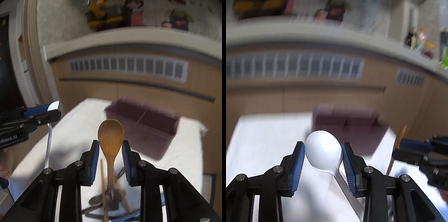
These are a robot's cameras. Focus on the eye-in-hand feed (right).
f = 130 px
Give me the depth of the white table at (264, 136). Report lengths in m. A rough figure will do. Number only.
0.33

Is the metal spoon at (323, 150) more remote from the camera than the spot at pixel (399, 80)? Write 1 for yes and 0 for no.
0

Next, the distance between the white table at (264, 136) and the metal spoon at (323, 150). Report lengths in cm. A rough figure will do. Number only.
31

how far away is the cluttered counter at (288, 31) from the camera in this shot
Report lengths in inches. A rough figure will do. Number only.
11

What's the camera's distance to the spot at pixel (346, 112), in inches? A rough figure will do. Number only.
13

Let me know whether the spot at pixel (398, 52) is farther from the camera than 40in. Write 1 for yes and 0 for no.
0

